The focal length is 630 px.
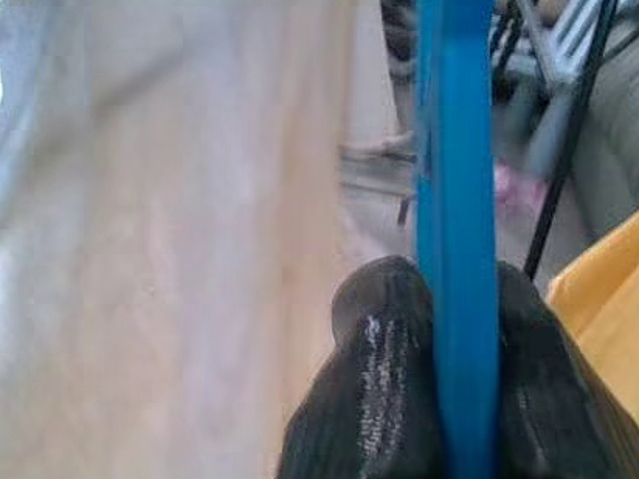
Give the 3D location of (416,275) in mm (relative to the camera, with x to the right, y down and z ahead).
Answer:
(12, 4, 78)

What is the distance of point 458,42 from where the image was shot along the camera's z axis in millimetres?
70

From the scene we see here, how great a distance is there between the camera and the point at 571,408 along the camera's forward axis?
0.06 meters

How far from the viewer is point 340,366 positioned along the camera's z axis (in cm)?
6.7

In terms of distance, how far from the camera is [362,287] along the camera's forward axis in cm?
7.8

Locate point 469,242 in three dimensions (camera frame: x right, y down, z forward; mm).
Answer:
(16, 0, 67)

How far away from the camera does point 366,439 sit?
5.7 centimetres

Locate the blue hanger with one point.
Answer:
[458, 93]

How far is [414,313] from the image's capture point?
0.229 ft

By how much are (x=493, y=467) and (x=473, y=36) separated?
0.05 metres

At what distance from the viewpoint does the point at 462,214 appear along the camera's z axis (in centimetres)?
6.9

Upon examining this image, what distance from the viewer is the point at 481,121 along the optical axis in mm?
69
